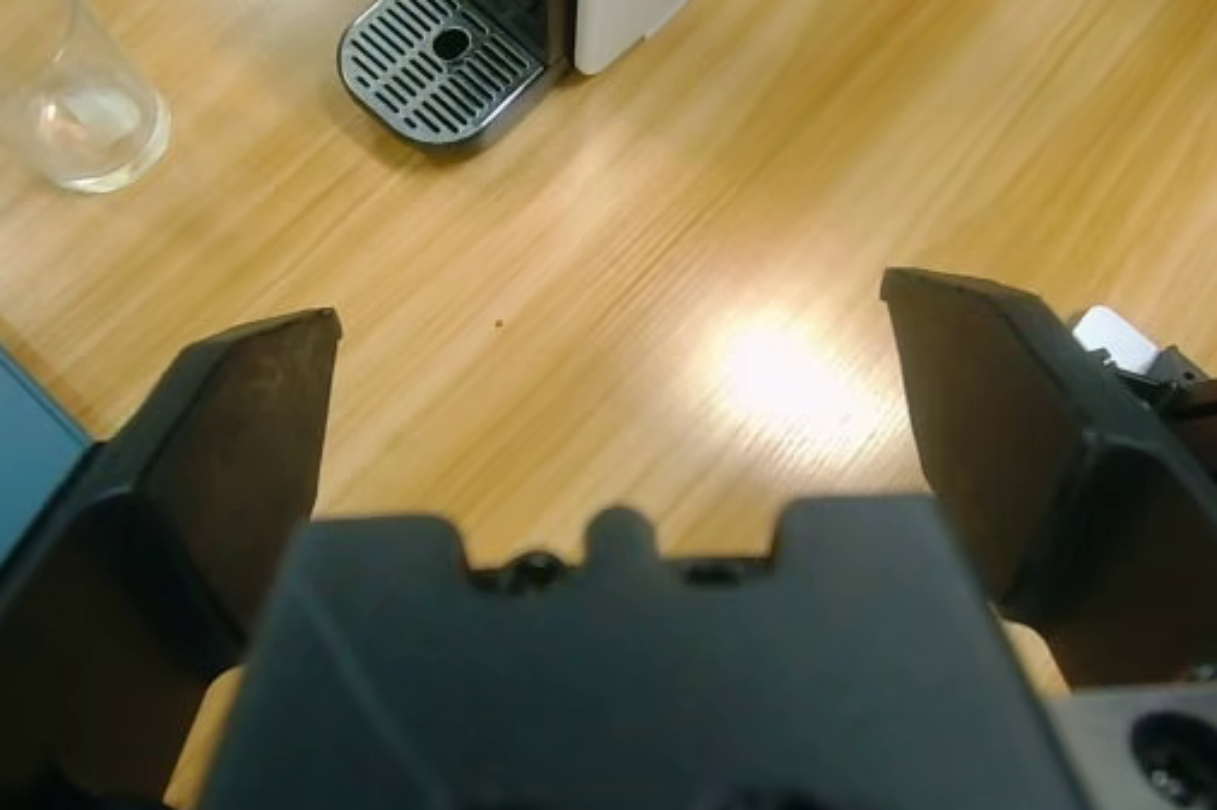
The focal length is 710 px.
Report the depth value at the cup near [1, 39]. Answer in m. 0.313
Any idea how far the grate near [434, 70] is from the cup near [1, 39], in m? 0.190
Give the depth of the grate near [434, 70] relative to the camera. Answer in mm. 344
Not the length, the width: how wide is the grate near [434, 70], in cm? 8.1
